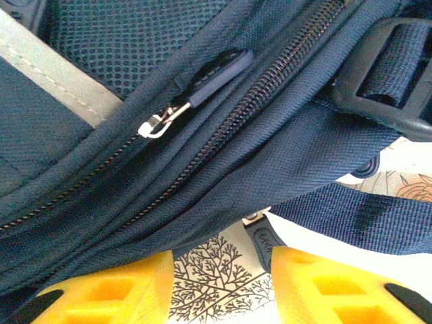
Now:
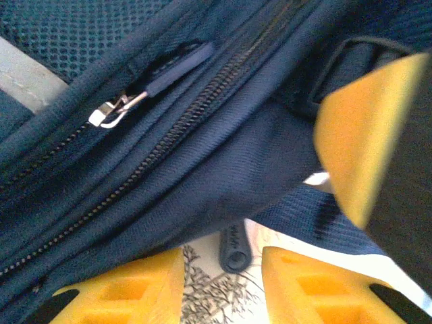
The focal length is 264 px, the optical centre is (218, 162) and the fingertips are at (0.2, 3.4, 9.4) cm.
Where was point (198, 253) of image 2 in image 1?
[240, 252]
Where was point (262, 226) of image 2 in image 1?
[301, 227]
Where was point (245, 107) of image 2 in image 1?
[283, 112]
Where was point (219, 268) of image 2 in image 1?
[259, 267]
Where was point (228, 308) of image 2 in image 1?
[269, 306]
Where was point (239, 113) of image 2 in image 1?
[278, 117]
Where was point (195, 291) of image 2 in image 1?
[237, 288]
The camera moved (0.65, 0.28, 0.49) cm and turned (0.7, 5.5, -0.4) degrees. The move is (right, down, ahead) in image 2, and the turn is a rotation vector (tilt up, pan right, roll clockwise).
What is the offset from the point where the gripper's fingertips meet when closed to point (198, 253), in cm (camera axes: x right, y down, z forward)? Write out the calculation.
Match in image 1: (240, 252)
Lens distortion: small
With the camera's turn undone = (240, 252) rotated by (-0.7, -5.5, 0.4) degrees = (214, 255)
Parallax in x = 214 - 198 = 16 px
Pixels from centre = 214 - 218 = -4 px
Depth = (focal length · move right - pixels from centre · move ahead) / parallax = (264 · 0.65 - (-4) · 0.49) / 16 = (171.6 - (-1.96)) / 16 = 173.56 / 16 = 10.8 cm
Right of the camera = (x - centre x) · depth / focal length = (198 - 218) · 10.8 / 264 = -0.8 cm
Down from the camera = (y - centre y) · depth / focal length = (253 - 162) · 10.8 / 264 = 3.7 cm
From the fingertips = (right, down, depth) - fingertips = (-0.8, 3.7, 10.8) - (0.2, 3.4, 9.4) = (-1.0, 0.3, 1.4) cm
Between the fingers? maybe
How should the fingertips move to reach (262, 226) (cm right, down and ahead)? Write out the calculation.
Match in image 1: (301, 227)
Lens distortion: small
With the camera's turn undone = (301, 227) rotated by (-0.7, -5.5, 0.4) degrees = (274, 229)
Parallax in x = 274 - 262 = 12 px
Pixels from centre = 274 - 218 = 56 px
Depth = (focal length · move right - pixels from centre · move ahead) / parallax = (264 · 0.65 - 56 · 0.49) / 12 = (171.6 - 27.44) / 12 = 144.16 / 12 = 12.0 cm
Right of the camera = (x - centre x) · depth / focal length = (262 - 218) · 12.0 / 264 = 2.0 cm
Down from the camera = (y - centre y) · depth / focal length = (226 - 162) · 12.0 / 264 = 2.9 cm
From the fingertips = (right, down, depth) - fingertips = (2.0, 2.9, 12.0) - (0.2, 3.4, 9.4) = (1.8, -0.5, 2.6) cm
Between the fingers? no
